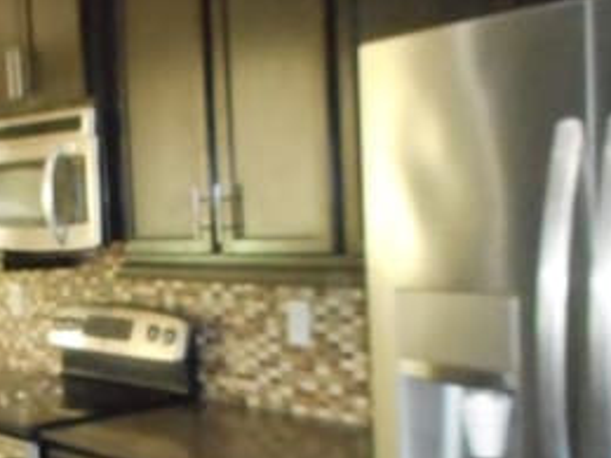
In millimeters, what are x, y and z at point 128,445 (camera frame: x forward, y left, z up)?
(2850, 465, -569)

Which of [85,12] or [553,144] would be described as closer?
[553,144]

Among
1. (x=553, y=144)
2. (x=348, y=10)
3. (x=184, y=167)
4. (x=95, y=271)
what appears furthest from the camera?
(x=95, y=271)

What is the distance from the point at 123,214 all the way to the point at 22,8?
2.57 ft

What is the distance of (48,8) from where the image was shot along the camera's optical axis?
3.32m

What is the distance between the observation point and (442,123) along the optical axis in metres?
1.81

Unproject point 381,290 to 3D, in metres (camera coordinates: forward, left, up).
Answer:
(1.93, -0.13, -0.11)

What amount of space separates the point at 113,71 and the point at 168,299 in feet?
2.62

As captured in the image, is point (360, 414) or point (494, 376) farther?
point (360, 414)

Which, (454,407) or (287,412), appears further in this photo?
(287,412)

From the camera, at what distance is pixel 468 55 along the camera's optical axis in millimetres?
1764

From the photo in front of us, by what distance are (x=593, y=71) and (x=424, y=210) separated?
365 mm

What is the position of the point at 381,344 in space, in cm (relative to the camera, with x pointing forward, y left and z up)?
(194, -13, -20)

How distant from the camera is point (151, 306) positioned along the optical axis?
363cm

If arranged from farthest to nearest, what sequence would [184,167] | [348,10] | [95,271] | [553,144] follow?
1. [95,271]
2. [184,167]
3. [348,10]
4. [553,144]

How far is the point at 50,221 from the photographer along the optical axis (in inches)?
128

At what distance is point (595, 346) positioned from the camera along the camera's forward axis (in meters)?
1.58

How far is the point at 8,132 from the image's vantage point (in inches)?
138

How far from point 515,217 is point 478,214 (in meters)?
0.07

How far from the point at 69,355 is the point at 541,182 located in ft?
8.37

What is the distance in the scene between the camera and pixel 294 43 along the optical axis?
2.65m

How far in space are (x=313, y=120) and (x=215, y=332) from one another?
1.02 meters

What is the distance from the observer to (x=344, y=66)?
8.33ft
